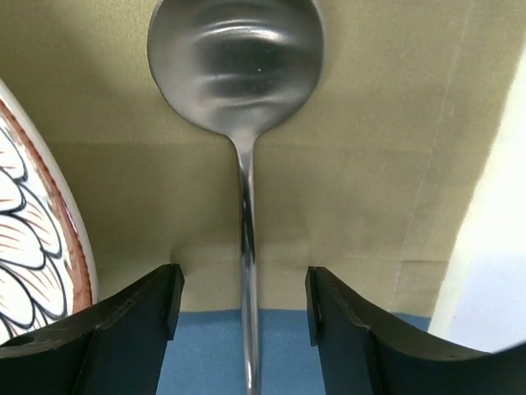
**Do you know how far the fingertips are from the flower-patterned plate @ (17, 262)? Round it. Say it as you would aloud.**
eight centimetres

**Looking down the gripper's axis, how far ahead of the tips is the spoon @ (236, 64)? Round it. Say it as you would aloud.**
two centimetres

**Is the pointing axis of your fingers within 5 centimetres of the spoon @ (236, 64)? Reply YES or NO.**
NO

